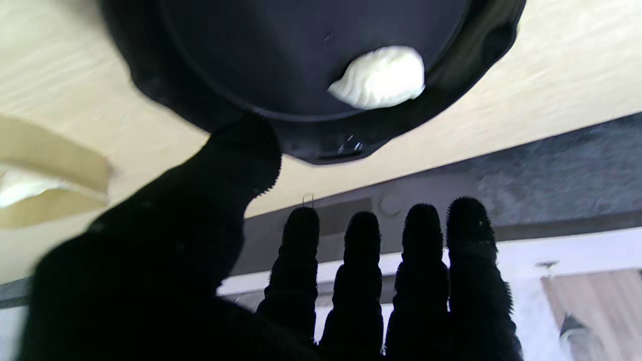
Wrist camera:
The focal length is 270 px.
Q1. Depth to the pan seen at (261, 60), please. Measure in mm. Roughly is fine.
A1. Maybe 188 millimetres.

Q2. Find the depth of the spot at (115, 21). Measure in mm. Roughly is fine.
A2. The camera is 123 millimetres from the spot at (115, 21).

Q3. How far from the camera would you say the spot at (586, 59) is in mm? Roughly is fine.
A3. Around 241 millimetres.

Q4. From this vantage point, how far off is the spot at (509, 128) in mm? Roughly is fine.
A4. 340 millimetres, roughly.

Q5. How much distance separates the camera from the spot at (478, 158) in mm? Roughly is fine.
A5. Roughly 429 millimetres from the viewpoint.

